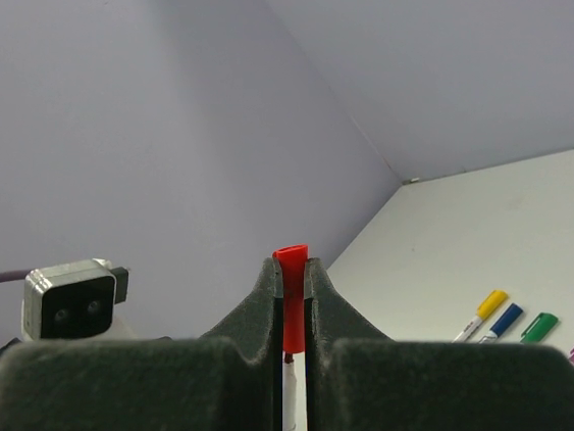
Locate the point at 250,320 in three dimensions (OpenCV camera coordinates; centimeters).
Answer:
(-0.8, 2.3, 8.9)

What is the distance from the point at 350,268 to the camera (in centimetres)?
80.2

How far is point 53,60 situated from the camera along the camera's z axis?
2.383 feet

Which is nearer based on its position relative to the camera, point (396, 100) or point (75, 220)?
point (75, 220)

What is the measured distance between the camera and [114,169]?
0.75 metres

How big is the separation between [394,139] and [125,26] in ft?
1.96

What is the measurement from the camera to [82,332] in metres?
0.23

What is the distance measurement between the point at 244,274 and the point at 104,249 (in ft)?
0.88

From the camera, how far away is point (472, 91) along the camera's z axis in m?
0.68

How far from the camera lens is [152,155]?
30.69 inches

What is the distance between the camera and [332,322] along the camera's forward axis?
0.09 m

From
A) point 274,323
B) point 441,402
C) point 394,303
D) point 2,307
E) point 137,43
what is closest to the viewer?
point 441,402

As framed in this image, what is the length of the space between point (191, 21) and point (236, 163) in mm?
302

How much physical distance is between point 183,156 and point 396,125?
45.6 cm

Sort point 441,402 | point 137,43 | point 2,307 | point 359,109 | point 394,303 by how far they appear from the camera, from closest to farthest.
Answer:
1. point 441,402
2. point 394,303
3. point 2,307
4. point 137,43
5. point 359,109

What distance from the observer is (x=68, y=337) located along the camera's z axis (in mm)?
230

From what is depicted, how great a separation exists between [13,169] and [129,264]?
0.25m

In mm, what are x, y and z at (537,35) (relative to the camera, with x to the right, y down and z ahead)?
(349, -251, 546)

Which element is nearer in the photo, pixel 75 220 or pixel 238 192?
pixel 75 220

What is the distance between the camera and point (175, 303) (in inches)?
30.58

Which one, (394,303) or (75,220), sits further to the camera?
(75,220)

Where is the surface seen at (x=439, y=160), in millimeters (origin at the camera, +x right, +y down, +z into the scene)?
(329, -117, 853)

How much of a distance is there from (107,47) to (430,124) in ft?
2.10
